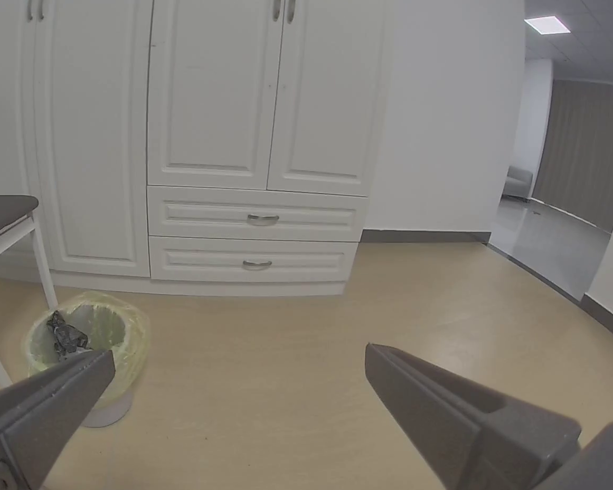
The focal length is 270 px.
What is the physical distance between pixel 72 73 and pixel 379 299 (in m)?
1.470

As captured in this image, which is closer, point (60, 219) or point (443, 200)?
point (60, 219)

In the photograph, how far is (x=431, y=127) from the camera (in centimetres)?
165.0

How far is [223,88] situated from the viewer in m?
0.714

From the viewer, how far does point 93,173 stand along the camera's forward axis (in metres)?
0.683

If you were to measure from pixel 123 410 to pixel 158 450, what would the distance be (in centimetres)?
12.8

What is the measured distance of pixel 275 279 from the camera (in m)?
1.077

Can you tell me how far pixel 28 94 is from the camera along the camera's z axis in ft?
1.588

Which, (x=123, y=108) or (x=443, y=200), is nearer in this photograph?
(x=123, y=108)

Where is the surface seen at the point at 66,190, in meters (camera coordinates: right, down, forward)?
(-0.786, -0.170, 0.668)

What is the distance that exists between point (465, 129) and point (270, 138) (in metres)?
1.598

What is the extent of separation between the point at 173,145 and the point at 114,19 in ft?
1.459

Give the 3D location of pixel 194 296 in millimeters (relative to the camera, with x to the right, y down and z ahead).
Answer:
(-429, 209, 1011)

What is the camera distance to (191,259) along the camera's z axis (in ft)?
3.048

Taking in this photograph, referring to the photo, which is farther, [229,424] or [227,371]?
[227,371]

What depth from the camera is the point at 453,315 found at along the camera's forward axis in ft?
4.041

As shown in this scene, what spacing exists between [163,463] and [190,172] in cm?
79.9

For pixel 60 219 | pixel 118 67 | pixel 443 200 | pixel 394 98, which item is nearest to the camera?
pixel 118 67

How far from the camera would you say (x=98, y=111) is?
0.606 meters

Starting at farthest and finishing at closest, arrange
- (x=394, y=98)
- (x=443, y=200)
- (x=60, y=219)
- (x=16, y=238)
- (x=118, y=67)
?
(x=443, y=200) > (x=394, y=98) > (x=60, y=219) > (x=118, y=67) > (x=16, y=238)

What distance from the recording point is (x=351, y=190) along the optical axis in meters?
1.007

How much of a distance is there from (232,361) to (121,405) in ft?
1.141

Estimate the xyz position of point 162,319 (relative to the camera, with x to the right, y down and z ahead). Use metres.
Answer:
(-0.485, 0.273, 0.856)
